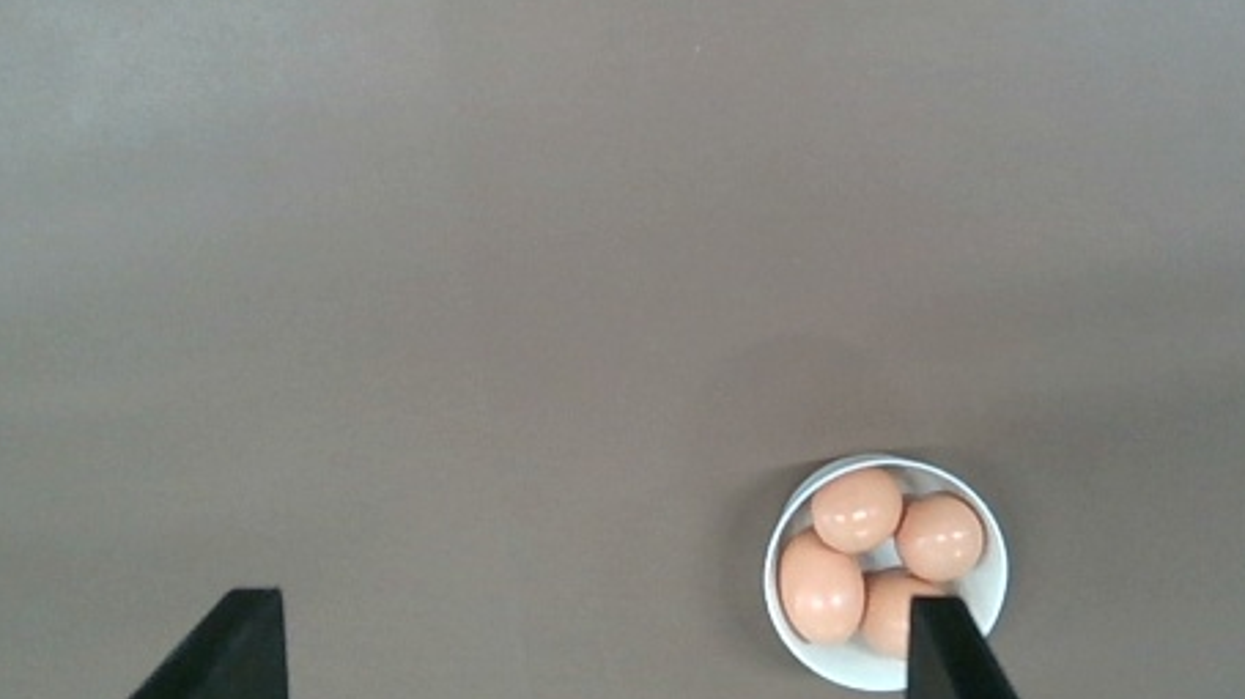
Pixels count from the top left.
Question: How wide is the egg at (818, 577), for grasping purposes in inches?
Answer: About 1.6 in.

